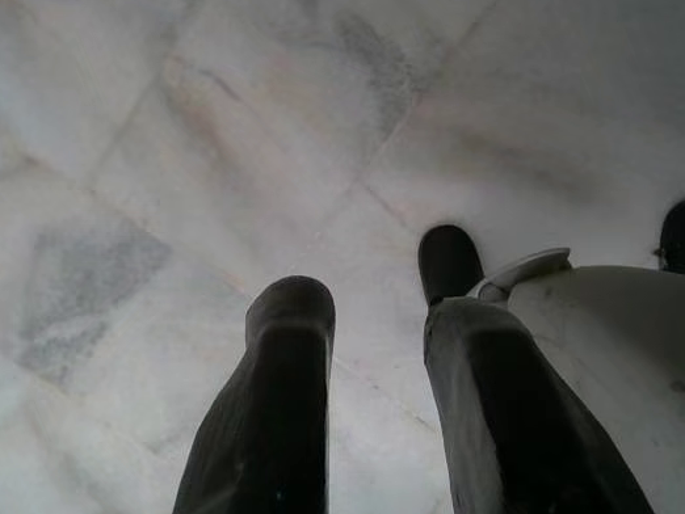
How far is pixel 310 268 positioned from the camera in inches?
26.21

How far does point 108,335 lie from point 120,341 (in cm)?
1.8

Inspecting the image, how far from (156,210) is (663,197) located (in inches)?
23.88

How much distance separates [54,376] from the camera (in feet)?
2.329

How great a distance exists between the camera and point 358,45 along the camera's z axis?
2.070ft

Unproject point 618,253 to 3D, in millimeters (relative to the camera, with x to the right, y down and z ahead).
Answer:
(324, -4, 632)

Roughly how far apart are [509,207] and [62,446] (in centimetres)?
66.6

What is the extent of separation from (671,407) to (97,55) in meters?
0.715

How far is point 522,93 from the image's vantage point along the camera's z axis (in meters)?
0.620

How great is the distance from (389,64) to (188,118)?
254 mm

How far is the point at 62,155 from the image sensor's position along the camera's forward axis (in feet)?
2.214

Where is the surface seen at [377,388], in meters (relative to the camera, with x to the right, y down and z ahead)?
(0.044, 0.166, 0.677)

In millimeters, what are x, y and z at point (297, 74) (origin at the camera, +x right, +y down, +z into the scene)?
(-55, -220, 641)

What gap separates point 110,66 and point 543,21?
1.712 ft

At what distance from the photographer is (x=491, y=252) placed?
0.645 metres

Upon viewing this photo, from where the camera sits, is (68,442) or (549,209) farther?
(68,442)

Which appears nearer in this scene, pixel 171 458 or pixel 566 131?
pixel 566 131

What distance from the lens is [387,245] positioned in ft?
2.148

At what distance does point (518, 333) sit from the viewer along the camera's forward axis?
0.076 metres

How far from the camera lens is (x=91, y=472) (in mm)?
722
